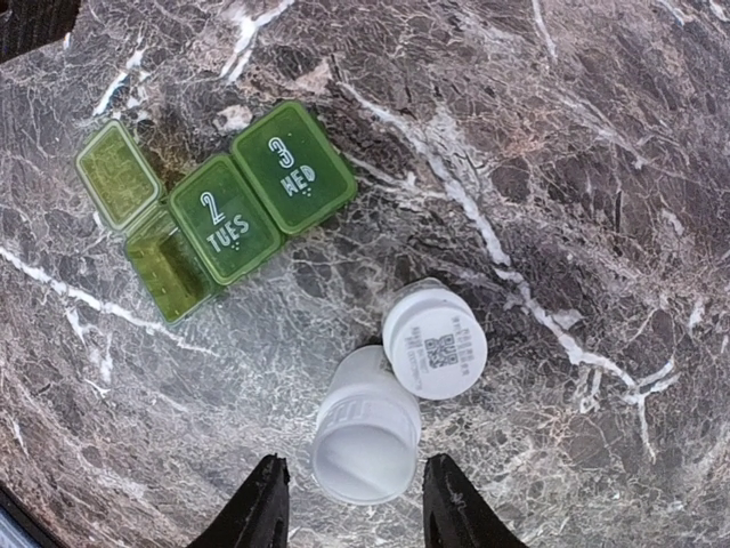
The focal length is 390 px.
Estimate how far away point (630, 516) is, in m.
0.150
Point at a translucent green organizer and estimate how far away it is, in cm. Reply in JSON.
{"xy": [302, 182], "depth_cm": 12.0}
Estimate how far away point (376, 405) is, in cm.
10.1
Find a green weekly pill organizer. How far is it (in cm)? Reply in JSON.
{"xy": [196, 239], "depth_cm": 12.6}
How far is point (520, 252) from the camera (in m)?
0.140
